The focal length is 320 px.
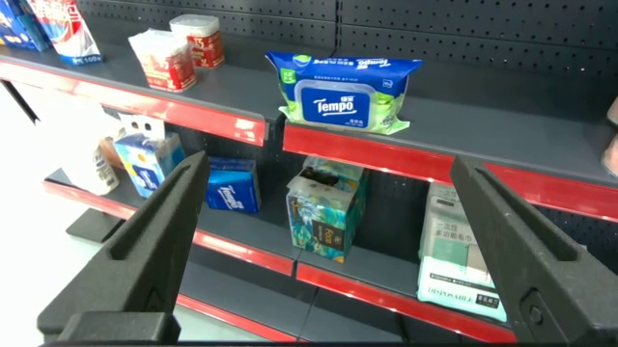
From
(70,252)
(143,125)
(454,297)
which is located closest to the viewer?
(454,297)

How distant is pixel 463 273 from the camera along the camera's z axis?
66.5 cm

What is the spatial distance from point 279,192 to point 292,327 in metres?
0.41

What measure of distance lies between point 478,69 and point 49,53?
2.864ft

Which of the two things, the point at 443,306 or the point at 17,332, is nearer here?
the point at 443,306

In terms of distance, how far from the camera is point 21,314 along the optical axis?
43.35 inches

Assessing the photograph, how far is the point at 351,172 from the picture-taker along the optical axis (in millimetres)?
690

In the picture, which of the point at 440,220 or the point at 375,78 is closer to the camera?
the point at 375,78

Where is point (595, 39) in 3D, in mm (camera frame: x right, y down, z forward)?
(469, -229, 526)

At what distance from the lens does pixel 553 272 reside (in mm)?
73

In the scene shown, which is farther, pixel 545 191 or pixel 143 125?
pixel 143 125

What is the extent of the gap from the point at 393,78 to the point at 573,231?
69.6cm

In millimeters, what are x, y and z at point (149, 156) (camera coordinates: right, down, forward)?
(-371, -50, 737)

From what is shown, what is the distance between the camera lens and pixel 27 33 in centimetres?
65.3

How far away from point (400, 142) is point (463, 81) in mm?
232

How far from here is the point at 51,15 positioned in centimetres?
58.3

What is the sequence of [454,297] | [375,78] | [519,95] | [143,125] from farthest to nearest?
1. [143,125]
2. [454,297]
3. [519,95]
4. [375,78]

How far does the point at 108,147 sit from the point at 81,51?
32.2cm

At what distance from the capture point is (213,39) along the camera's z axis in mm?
582

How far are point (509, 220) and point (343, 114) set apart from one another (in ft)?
1.20

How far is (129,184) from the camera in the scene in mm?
901

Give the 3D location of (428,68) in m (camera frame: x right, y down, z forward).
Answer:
(0.227, -0.209, 0.608)

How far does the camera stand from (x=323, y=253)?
2.424 feet
